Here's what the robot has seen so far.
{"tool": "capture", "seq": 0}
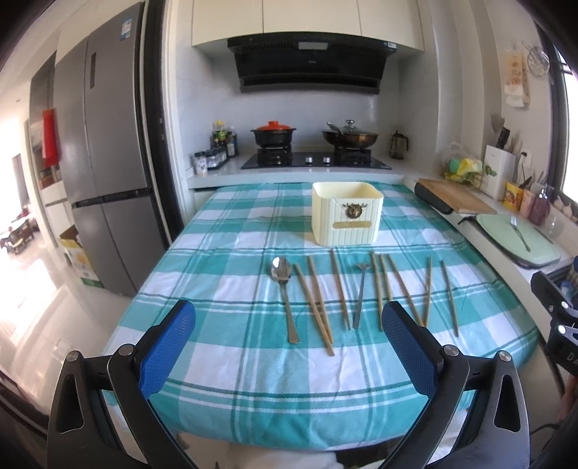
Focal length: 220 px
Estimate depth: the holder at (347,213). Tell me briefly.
It's roughly 19.3 inches from the lens.

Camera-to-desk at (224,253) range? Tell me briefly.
Depth: 20.7 inches.

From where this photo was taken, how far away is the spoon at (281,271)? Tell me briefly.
It's about 17.3 inches away.

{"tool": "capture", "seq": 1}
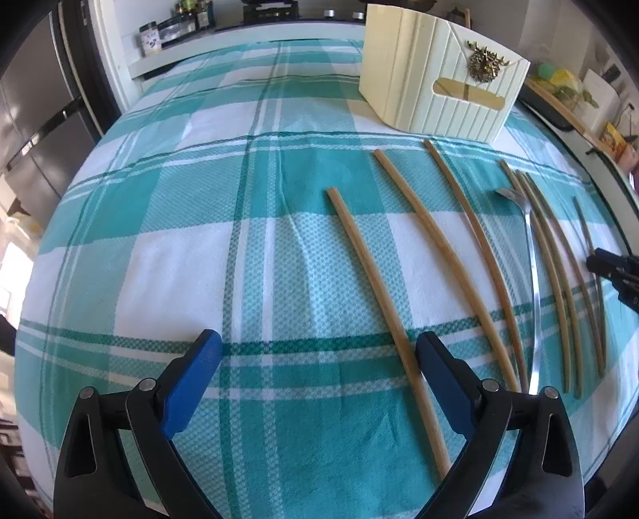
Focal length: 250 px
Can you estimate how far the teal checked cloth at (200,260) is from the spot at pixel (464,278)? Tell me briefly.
Straight line: 6.2 inches.

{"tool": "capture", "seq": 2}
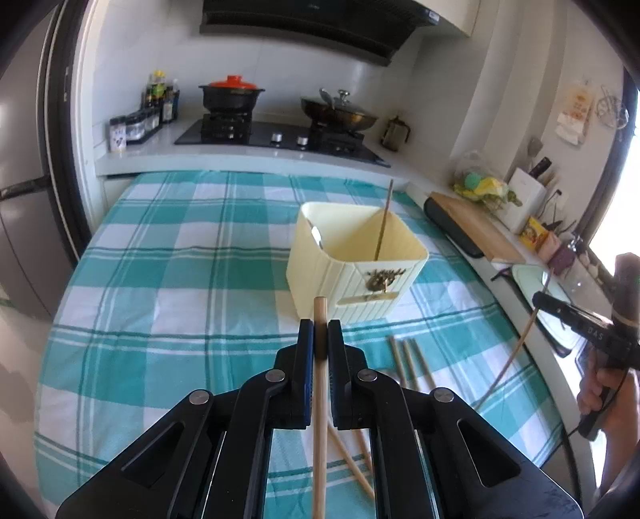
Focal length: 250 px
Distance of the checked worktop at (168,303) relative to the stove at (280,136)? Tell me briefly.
Around 25.3 inches, point to point.

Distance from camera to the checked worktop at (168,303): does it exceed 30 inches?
no

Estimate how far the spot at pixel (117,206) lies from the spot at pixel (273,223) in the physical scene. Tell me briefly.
Estimated: 14.8 inches.

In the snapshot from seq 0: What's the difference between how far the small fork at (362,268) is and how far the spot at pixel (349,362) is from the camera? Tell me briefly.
6.9 inches behind.

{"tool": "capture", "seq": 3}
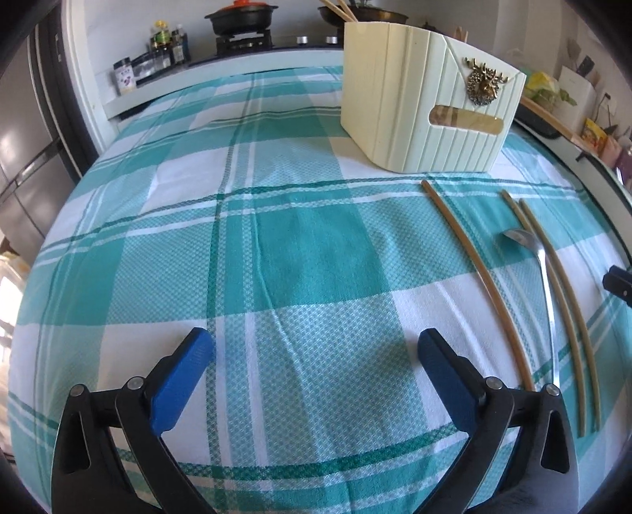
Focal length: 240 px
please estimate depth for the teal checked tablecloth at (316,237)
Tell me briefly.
I'd say 5.7 inches.

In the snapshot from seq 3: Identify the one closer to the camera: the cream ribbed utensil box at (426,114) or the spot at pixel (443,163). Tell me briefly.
the cream ribbed utensil box at (426,114)

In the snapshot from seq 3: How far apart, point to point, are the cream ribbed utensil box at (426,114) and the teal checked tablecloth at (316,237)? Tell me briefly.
That's roughly 4.9 inches.

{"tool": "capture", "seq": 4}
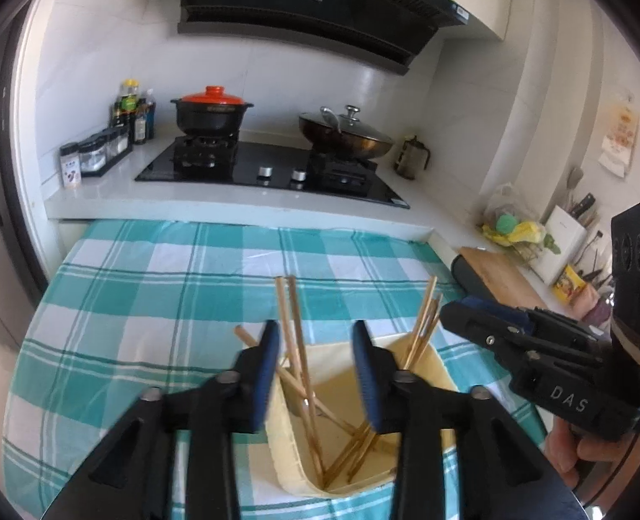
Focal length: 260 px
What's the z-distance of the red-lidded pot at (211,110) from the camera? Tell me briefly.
Somewhere near 21.8 inches.

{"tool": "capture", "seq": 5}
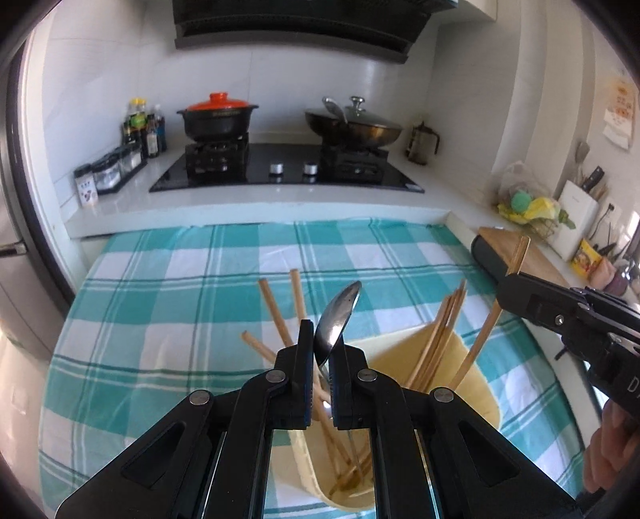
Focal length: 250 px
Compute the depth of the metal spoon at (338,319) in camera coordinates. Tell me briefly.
3.9 inches from the camera.

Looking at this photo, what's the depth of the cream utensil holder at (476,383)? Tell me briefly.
About 6.6 inches from the camera.

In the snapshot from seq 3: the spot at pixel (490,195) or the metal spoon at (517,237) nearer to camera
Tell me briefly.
the metal spoon at (517,237)

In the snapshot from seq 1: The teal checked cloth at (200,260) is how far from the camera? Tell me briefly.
I'd say 5.3 inches.

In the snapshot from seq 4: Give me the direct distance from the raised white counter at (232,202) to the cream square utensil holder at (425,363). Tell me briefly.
Around 17.9 inches, point to point.

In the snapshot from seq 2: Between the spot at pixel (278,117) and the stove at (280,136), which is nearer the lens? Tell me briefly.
Pretty sure it's the stove at (280,136).

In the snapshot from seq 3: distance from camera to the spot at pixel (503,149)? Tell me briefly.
About 9.6 inches.

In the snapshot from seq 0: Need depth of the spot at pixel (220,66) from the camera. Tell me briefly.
Somewhere near 44.1 inches.

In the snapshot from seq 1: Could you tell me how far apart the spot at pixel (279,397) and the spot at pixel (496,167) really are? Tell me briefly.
roughly 10.8 inches

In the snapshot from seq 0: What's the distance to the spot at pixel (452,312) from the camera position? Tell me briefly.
About 12.7 inches from the camera.

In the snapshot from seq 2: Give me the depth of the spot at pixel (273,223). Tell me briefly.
Maybe 19.4 inches.

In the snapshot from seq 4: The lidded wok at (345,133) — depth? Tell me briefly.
24.8 inches from the camera.

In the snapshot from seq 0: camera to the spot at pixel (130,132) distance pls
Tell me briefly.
Roughly 30.0 inches.

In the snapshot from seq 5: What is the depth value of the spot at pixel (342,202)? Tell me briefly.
That's 20.9 inches.

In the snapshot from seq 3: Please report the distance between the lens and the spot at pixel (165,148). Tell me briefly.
It's about 9.2 inches away.

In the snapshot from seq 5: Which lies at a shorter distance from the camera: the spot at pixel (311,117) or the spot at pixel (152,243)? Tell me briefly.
the spot at pixel (152,243)

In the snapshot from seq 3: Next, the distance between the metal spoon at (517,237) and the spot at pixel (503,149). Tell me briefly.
Roughly 8.7 inches in a straight line.

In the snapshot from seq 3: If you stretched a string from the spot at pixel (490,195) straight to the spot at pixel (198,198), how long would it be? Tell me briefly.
Approximately 10.0 inches.

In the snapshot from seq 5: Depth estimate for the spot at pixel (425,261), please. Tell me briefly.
Roughly 19.4 inches.

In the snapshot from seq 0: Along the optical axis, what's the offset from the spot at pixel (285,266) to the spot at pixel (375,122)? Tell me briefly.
The spot at pixel (375,122) sits 33.2 inches further back.

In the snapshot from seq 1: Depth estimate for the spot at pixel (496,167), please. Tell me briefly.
The camera is 7.5 inches from the spot at pixel (496,167).

